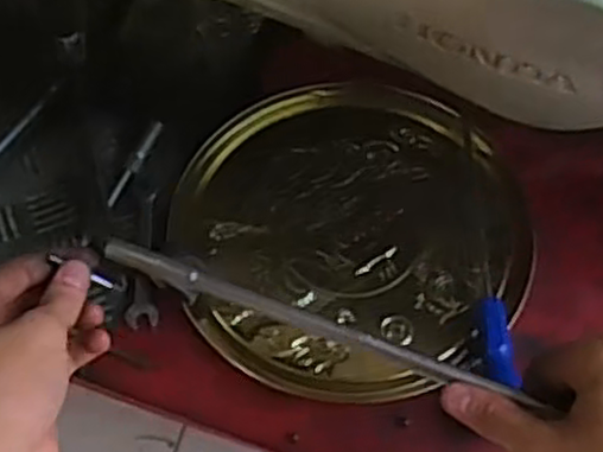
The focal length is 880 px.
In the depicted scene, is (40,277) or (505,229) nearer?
(40,277)

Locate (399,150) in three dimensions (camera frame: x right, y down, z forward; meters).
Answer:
(0.077, -0.059, 0.688)

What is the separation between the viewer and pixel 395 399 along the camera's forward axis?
1.914ft

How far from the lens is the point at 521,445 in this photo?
14.61 inches

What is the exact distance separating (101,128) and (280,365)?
256 millimetres

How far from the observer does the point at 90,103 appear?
726mm

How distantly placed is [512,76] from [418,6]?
0.180 feet

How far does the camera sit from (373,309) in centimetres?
62.0

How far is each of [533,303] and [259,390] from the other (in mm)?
203

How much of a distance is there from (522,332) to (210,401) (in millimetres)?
222

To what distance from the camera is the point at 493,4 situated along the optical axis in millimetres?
393

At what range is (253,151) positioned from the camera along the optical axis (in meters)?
0.696

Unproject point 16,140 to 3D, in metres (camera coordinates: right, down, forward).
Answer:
(-0.232, -0.069, 0.704)

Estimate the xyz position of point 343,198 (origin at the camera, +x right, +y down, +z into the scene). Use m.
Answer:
(0.032, -0.021, 0.666)

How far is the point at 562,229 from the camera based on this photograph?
0.655 meters

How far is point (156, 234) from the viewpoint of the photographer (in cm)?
64.9

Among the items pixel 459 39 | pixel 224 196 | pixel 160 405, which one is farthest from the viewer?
pixel 224 196

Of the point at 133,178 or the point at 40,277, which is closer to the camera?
the point at 40,277

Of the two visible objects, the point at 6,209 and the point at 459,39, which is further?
the point at 6,209

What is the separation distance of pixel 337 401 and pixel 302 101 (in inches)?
9.96

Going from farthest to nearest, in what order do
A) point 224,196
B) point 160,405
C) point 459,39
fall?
1. point 224,196
2. point 160,405
3. point 459,39

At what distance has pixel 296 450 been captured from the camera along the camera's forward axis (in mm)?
588

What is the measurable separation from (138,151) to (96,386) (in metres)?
0.190
